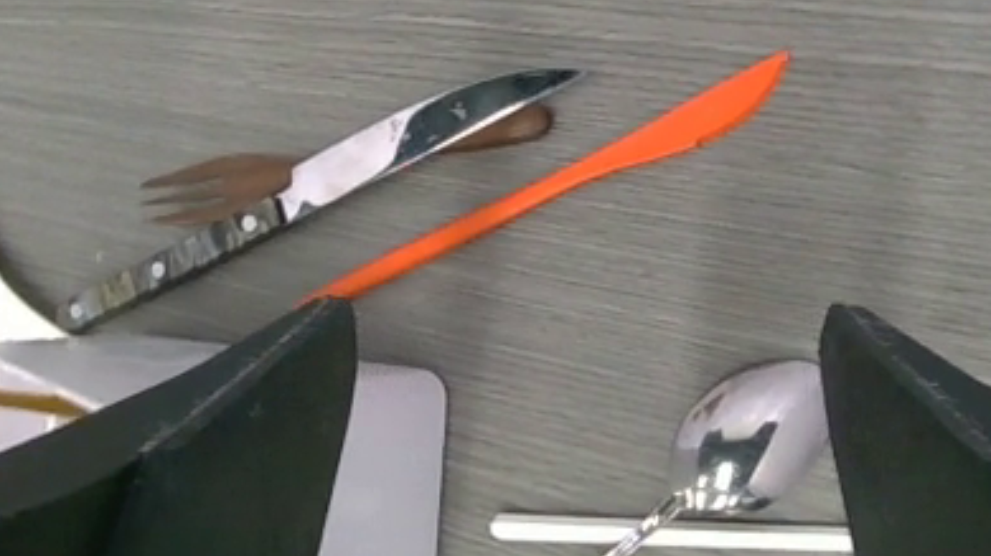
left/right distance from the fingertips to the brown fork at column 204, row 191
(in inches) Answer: 5.7 inches to the left, more or less.
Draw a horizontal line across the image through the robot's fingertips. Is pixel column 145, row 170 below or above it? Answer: In the image, pixel column 145, row 170 is above the robot's fingertips.
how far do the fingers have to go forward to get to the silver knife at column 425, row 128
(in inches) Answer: Still 5.7 inches.
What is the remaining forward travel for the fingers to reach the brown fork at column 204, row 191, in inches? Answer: Around 6.1 inches forward.
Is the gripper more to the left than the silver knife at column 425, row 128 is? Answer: No
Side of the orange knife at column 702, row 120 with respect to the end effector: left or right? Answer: Right.
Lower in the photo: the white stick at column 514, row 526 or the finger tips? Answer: In the photo, the white stick at column 514, row 526 appears lower than the finger tips.
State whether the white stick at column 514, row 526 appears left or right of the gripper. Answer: It's left for the white stick at column 514, row 526.
